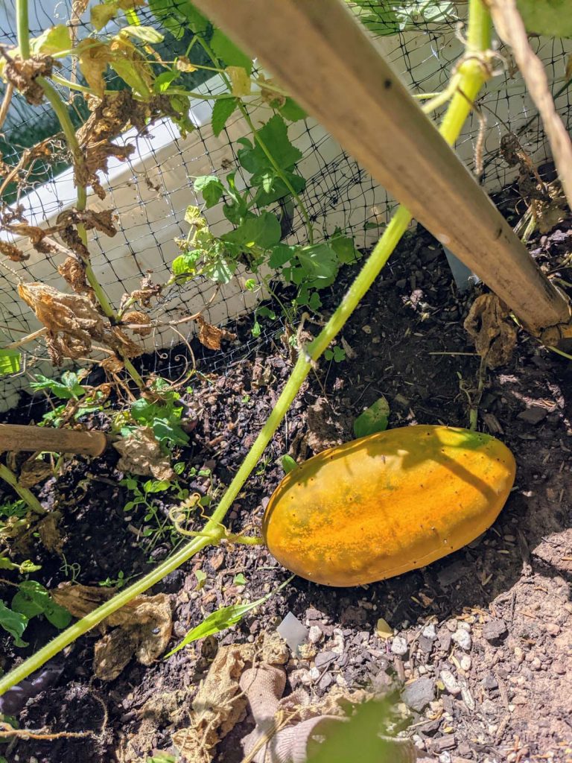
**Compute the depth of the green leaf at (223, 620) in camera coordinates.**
The green leaf at (223, 620) sits about 0.616 m away.

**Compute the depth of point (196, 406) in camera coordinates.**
Point (196, 406) sits about 0.779 m away.

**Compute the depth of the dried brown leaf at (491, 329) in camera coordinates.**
The dried brown leaf at (491, 329) sits about 0.609 m away.

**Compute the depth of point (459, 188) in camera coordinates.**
Point (459, 188) sits about 0.431 m away.

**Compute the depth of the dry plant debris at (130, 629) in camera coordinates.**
The dry plant debris at (130, 629) sits about 0.672 m away.

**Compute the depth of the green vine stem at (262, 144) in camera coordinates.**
The green vine stem at (262, 144) sits about 0.615 m away.

